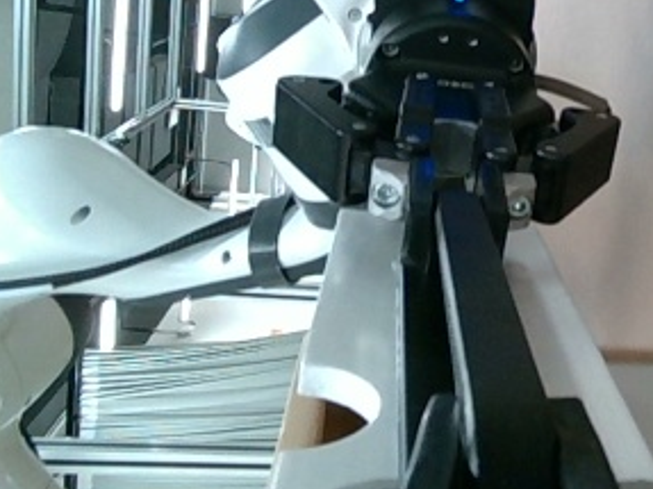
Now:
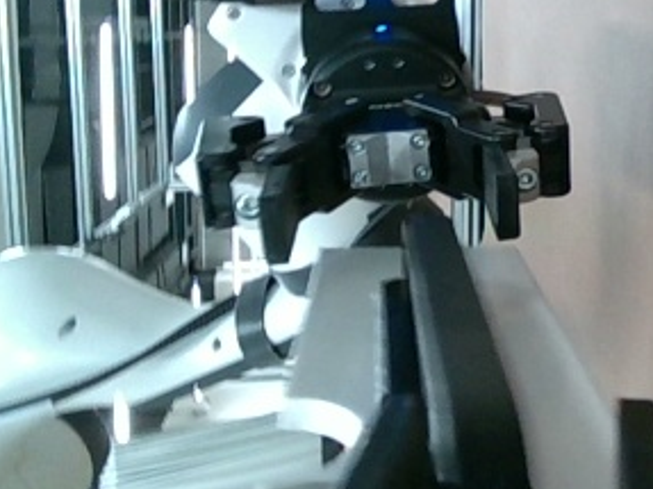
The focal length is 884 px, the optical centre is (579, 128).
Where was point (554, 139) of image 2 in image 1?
moved
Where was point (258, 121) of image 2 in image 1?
moved
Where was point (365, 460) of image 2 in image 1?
on the gripper
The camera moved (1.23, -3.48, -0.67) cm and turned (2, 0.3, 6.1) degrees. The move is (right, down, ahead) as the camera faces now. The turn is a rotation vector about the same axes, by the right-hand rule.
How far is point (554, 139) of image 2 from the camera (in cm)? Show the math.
In image 1: it moved, so can't triangulate
Depth by eye ≈ 30.9 cm
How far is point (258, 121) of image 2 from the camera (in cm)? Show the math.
In image 1: it moved, so can't triangulate
Depth by eye ≈ 34.9 cm
